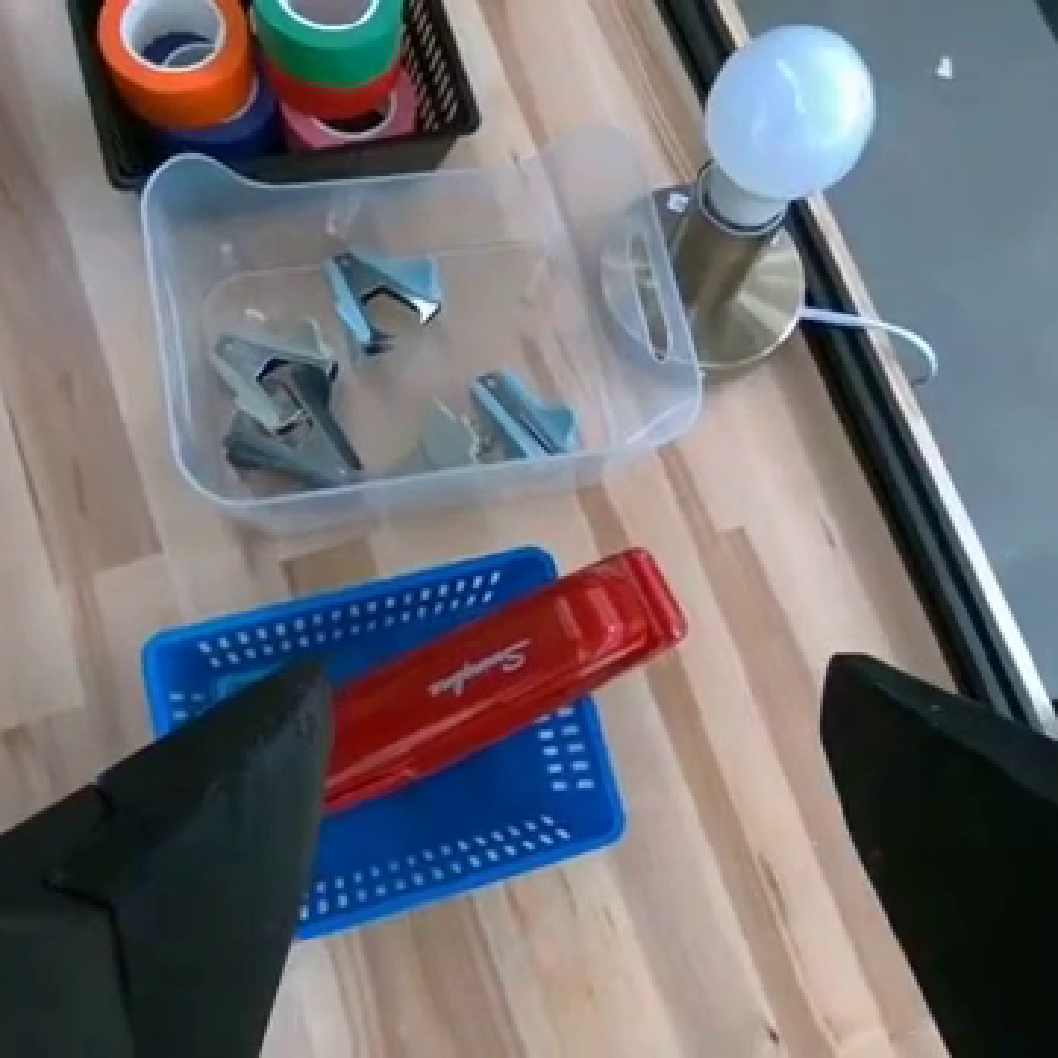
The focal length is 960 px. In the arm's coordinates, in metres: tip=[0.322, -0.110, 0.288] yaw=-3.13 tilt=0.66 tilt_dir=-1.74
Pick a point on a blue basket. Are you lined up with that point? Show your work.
Blue basket: at (430, 839)
Where the gripper would land if lowered vertically: (446, 768)
Offset right in the image ≈ -0.001 m
Offset up in the image ≈ -0.025 m
Image right, in the arm's axes = (cos(yaw), sin(yaw)) = (cos(-3.13), sin(-3.13)) = (-1.000, -0.012)
Image up, in the arm's axes = (-sin(yaw), cos(yaw)) = (0.012, -1.000)
Move = offset right × image right + offset up × image up = -0.001 × (-1.000, -0.012) + (-0.025) × (0.012, -1.000) = (0.001, 0.025) m
Goal = tip + move = (0.322, -0.110) + (0.001, 0.025) = (0.323, -0.085) m
Distance to move = √(0.001² + 0.025²) = 0.025 m
Lined up (within 0.02 m)? 0.025 ≥ 0.02, so no
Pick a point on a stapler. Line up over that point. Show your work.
Stapler: at (501, 683)
Where the gripper would land if lowered vertically: (446, 768)
Offset right in the image ≈ 0.013 m
Offset up in the image ≈ 0.025 m
Image right, in the arm's axes = (cos(yaw), sin(yaw)) = (cos(-3.13), sin(-3.13)) = (-1.000, -0.012)
Image up, in the arm's axes = (-sin(yaw), cos(yaw)) = (0.012, -1.000)
Move = offset right × image right + offset up × image up = 0.013 × (-1.000, -0.012) + 0.025 × (0.012, -1.000) = (-0.013, -0.025) m
Goal = tip + move = (0.322, -0.110) + (-0.013, -0.025) = (0.309, -0.135) m
Distance to move = √((-0.013)² + (-0.025)²) = 0.028 m
Lined up before the move (within 0.02 m)? 0.028 ≥ 0.02, so no
